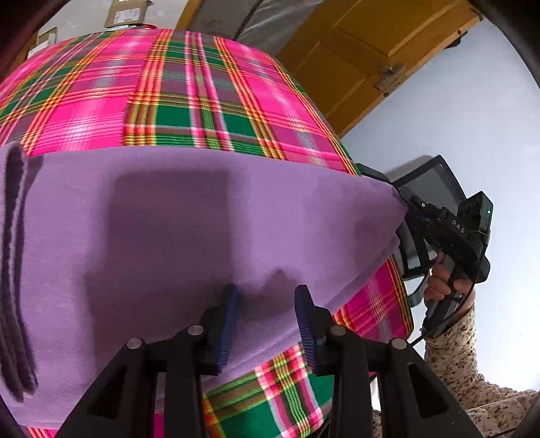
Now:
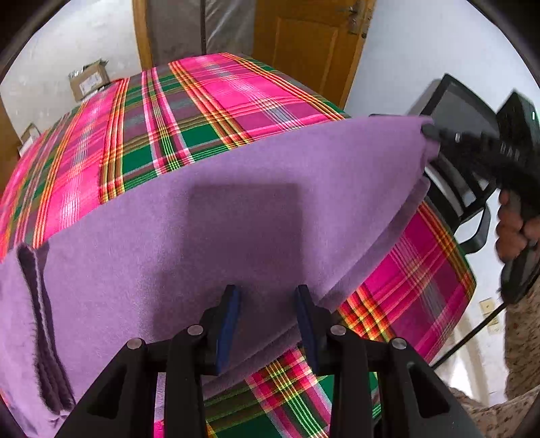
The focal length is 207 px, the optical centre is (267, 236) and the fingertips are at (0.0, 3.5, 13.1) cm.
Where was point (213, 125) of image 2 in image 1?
[251, 122]
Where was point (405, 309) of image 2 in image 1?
[367, 330]
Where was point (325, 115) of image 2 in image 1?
[339, 157]
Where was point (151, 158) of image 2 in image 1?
[189, 123]
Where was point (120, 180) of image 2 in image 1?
[151, 128]
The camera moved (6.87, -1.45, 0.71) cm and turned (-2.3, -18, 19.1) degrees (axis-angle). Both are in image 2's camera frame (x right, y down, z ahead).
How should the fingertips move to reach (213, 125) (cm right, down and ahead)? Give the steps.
In image 1: (251, 122)
Lens distortion: large, but it mostly cancels out here
With the camera's turn undone = (251, 122) rotated by (2.3, 18, -19.1) degrees = (277, 112)
Shift in x = 277 - 213 = 64 px
Pixels from centre = 277 - 267 = 10 px
Depth = (focal length · move right - pixels from centre · move ahead) / shift = (207 · 6.87 - 10 · 0.71) / 64 = (1422.09 - 7.1) / 64 = 1414.99 / 64 = 22.1 cm
Right of the camera ≈ -6.6 cm
Down from the camera ≈ -13.6 cm
Offset = (right, down, depth) - fingertips = (-6.6, -13.6, 22.1) - (0.0, 3.5, 13.1) = (-6.6, -17.1, 9.0) cm
Would the fingertips close on that exact spot? no
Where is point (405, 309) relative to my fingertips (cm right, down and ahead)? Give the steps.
In image 1: (367, 330)
Lens distortion: large, but it mostly cancels out here
With the camera's turn undone = (367, 330) rotated by (2.3, 18, -19.1) degrees = (496, 284)
Shift in x = 496 - 405 = 91 px
Pixels from centre = 496 - 267 = 229 px
Depth = (focal length · move right - pixels from centre · move ahead) / shift = (207 · 6.87 - 229 · 0.71) / 91 = (1422.09 - 162.59) / 91 = 1259.5 / 91 = 13.8 cm
Right of the camera ≈ 11.5 cm
Down from the camera ≈ 6.1 cm
Offset = (right, down, depth) - fingertips = (11.5, 6.1, 13.8) - (0.0, 3.5, 13.1) = (11.5, 2.6, 0.7) cm
Would the fingertips close on that exact spot? no
